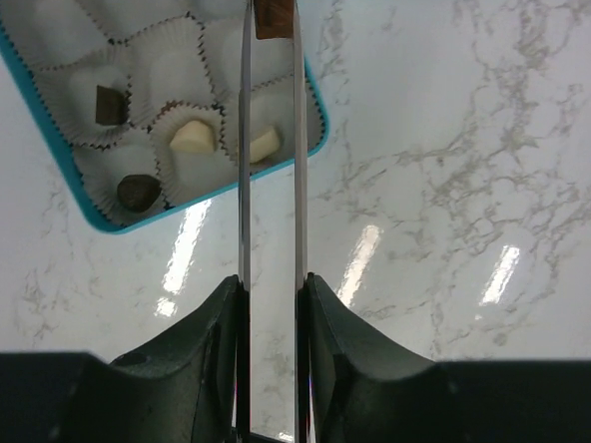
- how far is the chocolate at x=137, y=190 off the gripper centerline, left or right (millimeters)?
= left: 108
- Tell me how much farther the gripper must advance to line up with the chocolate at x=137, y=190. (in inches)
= 5.6
